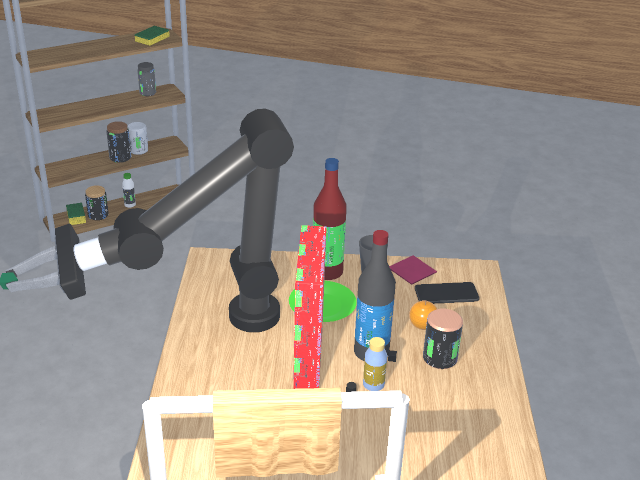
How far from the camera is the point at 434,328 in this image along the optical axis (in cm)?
185.8

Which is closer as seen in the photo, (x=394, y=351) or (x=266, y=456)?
(x=266, y=456)

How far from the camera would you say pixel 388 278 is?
5.979 ft

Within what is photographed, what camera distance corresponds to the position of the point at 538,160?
13.641ft

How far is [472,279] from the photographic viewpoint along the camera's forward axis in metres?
2.182

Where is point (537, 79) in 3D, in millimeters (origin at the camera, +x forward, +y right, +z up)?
(4741, 1133, 836)

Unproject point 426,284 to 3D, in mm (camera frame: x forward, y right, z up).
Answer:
(2146, 251, -105)

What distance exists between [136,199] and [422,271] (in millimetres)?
1857

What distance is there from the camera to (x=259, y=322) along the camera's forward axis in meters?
1.975

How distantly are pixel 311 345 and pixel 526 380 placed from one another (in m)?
1.362

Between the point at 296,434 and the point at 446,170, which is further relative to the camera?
the point at 446,170

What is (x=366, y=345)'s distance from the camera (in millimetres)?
1901

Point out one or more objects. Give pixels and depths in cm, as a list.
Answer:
- tile [412, 269]: 220.2 cm
- phone [447, 292]: 212.2 cm

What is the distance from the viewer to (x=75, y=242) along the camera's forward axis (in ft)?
5.994

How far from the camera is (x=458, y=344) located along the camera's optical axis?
1890 mm

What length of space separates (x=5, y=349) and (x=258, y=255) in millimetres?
1437

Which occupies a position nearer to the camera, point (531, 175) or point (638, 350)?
point (638, 350)

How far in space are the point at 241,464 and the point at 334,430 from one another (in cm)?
16.3
